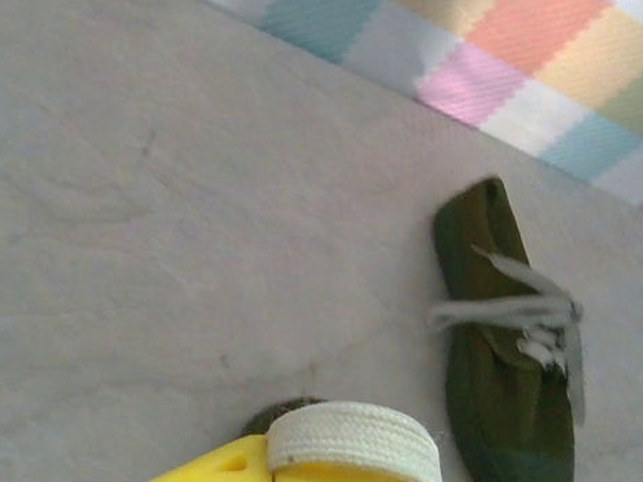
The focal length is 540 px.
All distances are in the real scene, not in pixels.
Distance, the spot at pixel 133,165 to the spot at pixel 242,51? A rough figure will do. -> About 18 cm
Straight-line distance, the point at 554,43 to the spot at pixel 414,26? A rough figure will do. -> About 13 cm
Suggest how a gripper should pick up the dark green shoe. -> Grip its side edge, avoiding the loose laces.
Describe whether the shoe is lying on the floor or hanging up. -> The shoe is lying on the floor.
Do you think the spot at pixel 471,125 or the point at 554,43 is closer to the camera? -> The point at 554,43
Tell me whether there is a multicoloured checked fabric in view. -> Yes, a multicoloured checked fabric is in view at the top right.
Which one is farther, camera-wise: the spot at pixel 242,51 or the spot at pixel 7,385? -> The spot at pixel 242,51
